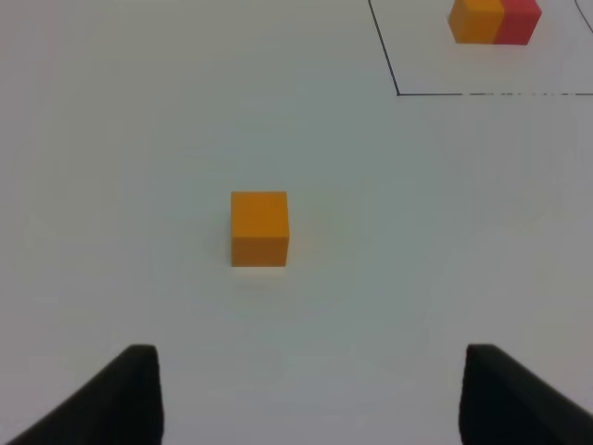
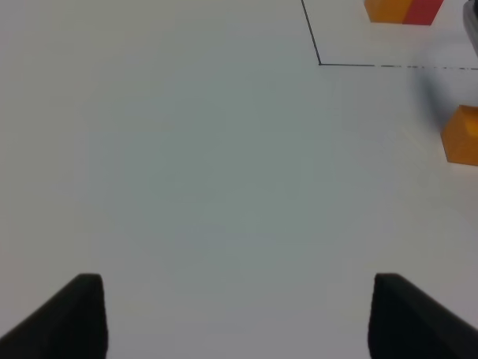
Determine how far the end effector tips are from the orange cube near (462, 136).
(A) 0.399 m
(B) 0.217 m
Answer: (A)
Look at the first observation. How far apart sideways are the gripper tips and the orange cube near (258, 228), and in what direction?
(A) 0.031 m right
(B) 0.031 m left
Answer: (B)
